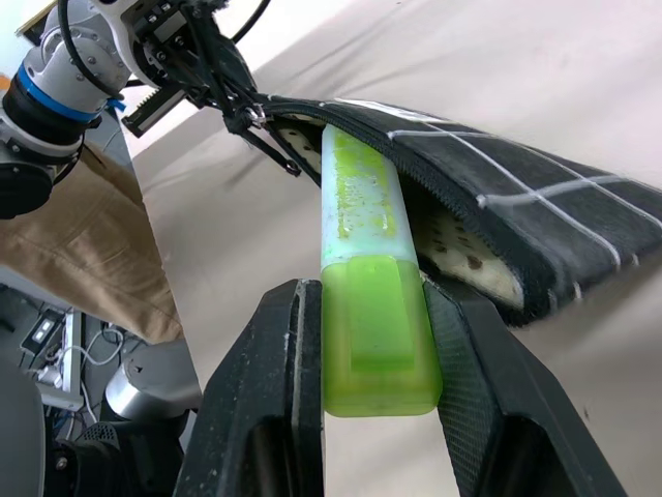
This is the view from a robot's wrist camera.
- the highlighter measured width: 22 millimetres
